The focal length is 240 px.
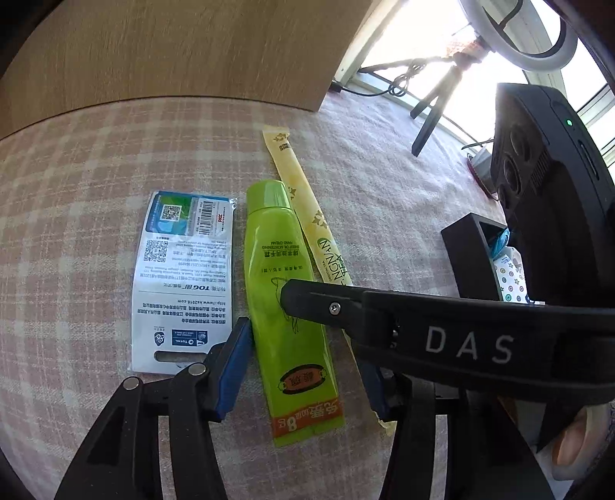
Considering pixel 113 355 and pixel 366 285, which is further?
pixel 366 285

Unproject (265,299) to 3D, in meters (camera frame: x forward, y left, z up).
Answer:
(0.118, 0.020, -0.020)

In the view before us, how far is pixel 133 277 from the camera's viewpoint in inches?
4.20

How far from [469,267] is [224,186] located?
9.46 inches

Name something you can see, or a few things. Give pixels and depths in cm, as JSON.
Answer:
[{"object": "green hand cream tube", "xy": [269, 313], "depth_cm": 11.6}, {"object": "yellow tea stick", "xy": [304, 200], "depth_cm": 16.0}, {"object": "white printed packet", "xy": [185, 285], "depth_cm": 11.2}]

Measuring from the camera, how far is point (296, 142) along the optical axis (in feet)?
0.635

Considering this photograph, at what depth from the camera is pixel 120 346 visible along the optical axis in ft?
0.298

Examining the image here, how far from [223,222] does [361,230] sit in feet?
0.347

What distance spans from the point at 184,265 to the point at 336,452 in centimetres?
14.7

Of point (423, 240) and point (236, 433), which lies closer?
point (236, 433)

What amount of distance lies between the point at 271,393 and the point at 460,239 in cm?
23.1

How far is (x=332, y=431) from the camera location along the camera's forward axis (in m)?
0.118

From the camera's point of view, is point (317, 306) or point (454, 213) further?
point (454, 213)

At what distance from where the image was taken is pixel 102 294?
9.5 cm

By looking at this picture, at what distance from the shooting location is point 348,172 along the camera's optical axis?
0.674 ft

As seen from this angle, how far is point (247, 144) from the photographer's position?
0.171 metres

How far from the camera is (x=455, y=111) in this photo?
15.92 inches

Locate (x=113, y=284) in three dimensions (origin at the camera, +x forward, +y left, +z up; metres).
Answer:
(0.100, 0.107, -0.013)
